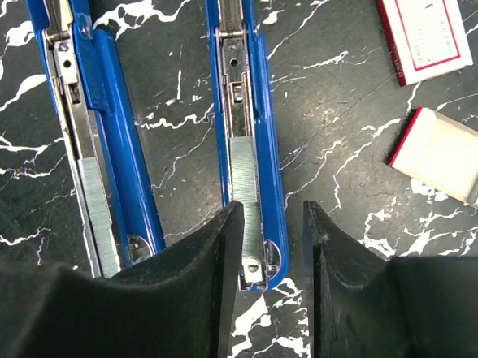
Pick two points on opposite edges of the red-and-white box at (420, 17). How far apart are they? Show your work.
Actual size ≈ 4.2 cm
Edge pixels: (384, 28), (458, 7)
Size in pixels = √((458 - 384)² + (28 - 7)²) = 77 px
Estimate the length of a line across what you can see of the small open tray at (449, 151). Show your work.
Actual size ≈ 4.0 cm
Edge pixels: (443, 191), (473, 130)
Size in pixels = √((473 - 443)² + (191 - 130)²) = 68 px
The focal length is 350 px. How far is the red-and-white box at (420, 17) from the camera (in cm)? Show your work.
Depth = focal length × actual size / size in pixels = 350 × 4.2 / 77 = 19.1 cm
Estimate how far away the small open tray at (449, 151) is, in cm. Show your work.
Depth = focal length × actual size / size in pixels = 350 × 4.0 / 68 = 20.6 cm
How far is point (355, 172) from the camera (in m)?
0.212
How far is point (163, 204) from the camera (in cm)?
21.5
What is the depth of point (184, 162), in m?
0.212
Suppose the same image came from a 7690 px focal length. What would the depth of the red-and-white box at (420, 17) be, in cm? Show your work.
Depth = focal length × actual size / size in pixels = 7690 × 4.2 / 77 = 419.5 cm
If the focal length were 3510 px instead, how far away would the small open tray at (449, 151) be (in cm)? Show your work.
Depth = focal length × actual size / size in pixels = 3510 × 4.0 / 68 = 206.5 cm
